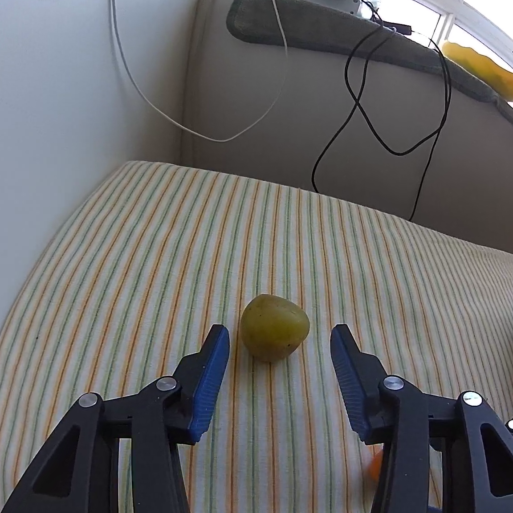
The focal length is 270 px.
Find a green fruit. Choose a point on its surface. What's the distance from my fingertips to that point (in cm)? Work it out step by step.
Where the fingertips would meet: pixel (280, 331), depth ≈ 13.1 cm
Green fruit: pixel (274, 332), depth ≈ 12.0 cm
Forward = object depth - fingertip depth = 12.0 - 13.1 = -1.1 cm
Right of the fingertips ≈ -0.2 cm
Down from the fingertips ≈ -0.2 cm
Total distance = sqrt(forward^2 + right^2 + down^2) = sqrt((-1.1)^2 + (-0.2)^2 + (-0.2)^2) = 1.1 cm
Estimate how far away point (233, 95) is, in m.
0.33
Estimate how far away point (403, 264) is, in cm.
20.3
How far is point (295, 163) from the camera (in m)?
0.41
